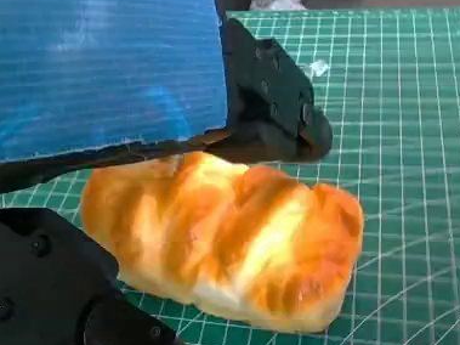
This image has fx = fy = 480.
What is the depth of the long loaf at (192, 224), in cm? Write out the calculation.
Actual size ≈ 10.9 cm
Edge pixels: (82, 190), (352, 275)
Size in pixels = √((352 − 82)² + (275 − 190)²) = 283 px
Depth = focal length × actual size / size in pixels = 480 × 10.9 / 283 = 18.5 cm
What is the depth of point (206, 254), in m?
0.17
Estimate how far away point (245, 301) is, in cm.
16.7
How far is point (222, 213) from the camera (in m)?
0.17
